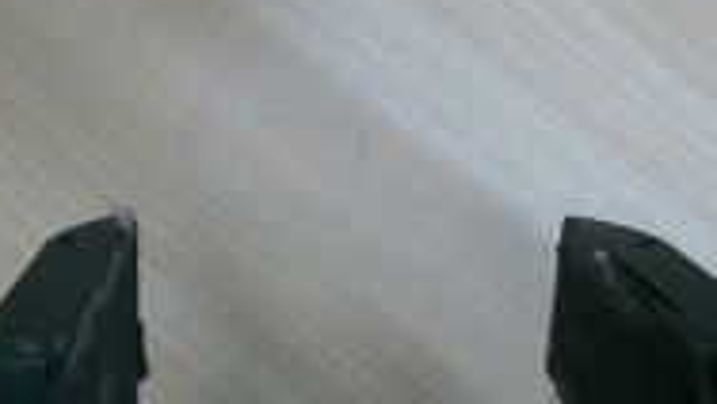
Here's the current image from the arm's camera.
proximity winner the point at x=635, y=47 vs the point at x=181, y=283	point at x=181, y=283
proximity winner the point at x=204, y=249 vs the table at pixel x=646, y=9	point at x=204, y=249
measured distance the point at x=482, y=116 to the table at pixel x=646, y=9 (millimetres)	37
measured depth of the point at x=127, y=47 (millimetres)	140
